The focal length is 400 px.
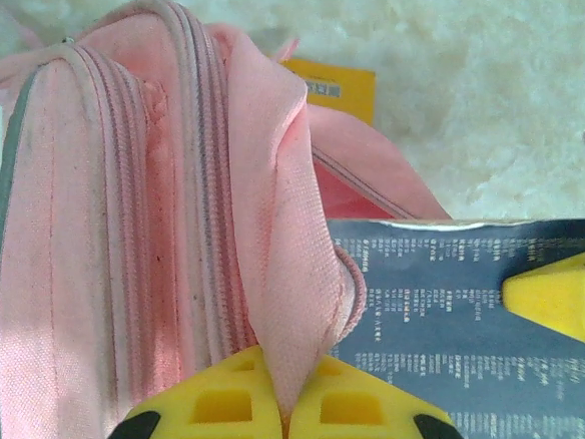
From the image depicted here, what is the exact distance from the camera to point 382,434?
5.9 centimetres

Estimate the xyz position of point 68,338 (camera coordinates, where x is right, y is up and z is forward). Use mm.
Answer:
(-61, -32, 104)

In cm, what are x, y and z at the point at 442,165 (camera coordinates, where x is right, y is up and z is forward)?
(18.1, 6.4, 48.0)

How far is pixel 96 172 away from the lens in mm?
107

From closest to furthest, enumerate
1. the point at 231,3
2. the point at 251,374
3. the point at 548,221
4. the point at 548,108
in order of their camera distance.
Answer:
the point at 251,374
the point at 548,221
the point at 231,3
the point at 548,108

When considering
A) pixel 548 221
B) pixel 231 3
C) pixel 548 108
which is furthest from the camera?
pixel 548 108

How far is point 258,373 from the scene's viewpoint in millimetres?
78

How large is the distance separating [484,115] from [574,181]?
0.15 metres

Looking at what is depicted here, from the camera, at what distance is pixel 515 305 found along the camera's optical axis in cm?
18.8

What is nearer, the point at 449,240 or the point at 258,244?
the point at 258,244

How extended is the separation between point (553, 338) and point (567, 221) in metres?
0.06

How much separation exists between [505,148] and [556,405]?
0.39 meters

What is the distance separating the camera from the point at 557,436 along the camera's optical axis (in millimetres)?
192

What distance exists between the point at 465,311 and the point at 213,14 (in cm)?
40.0

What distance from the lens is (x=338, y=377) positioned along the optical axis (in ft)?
0.25

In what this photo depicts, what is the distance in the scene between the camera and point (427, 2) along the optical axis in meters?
0.50

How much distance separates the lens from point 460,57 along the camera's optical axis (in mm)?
502

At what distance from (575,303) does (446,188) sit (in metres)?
0.32

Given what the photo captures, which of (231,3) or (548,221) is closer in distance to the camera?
(548,221)

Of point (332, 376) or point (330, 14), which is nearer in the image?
point (332, 376)

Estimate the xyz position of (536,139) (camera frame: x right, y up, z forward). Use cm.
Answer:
(31.7, 10.3, 51.6)

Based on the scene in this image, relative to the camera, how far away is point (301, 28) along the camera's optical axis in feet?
1.50

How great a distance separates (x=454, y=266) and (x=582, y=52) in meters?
0.54
